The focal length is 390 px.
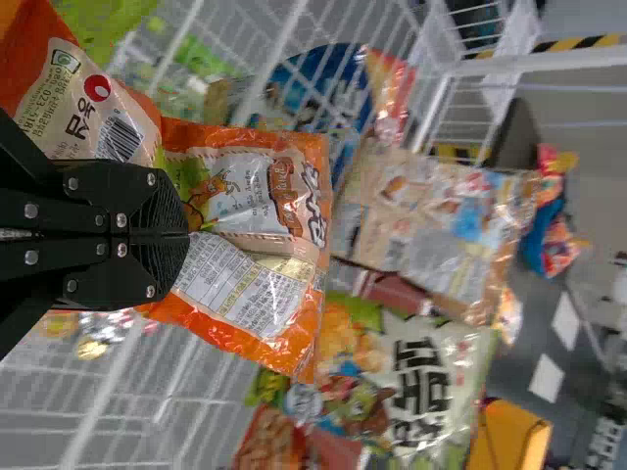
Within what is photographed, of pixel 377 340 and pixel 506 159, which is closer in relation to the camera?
pixel 377 340

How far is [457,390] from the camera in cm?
37.0

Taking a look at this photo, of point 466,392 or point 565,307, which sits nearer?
point 466,392

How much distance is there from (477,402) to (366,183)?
0.815 ft

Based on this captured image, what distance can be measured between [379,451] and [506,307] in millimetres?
1120

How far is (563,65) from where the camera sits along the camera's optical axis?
448 millimetres

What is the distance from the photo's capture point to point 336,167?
48.9 cm

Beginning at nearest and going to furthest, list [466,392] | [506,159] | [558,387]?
1. [466,392]
2. [506,159]
3. [558,387]

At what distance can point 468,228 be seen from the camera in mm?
392

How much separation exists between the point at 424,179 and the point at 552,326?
18.790 ft

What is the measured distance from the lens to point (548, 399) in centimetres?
546.2

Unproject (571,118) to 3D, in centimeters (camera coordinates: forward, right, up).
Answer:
(159.2, 105.6, 47.6)

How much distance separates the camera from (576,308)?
5.694m

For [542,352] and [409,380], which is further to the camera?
[542,352]

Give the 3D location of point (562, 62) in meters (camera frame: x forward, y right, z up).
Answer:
(0.447, 0.286, 0.200)

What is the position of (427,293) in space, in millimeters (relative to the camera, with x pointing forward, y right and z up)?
(415, 118, -65)

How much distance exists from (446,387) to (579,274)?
19.941 ft

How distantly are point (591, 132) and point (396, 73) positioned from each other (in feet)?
4.831

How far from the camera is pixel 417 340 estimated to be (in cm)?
39.6

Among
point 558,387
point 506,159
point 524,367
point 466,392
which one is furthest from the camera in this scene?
point 558,387

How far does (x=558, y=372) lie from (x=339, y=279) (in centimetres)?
653.2

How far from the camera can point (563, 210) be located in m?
1.471

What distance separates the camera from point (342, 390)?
37.5 centimetres
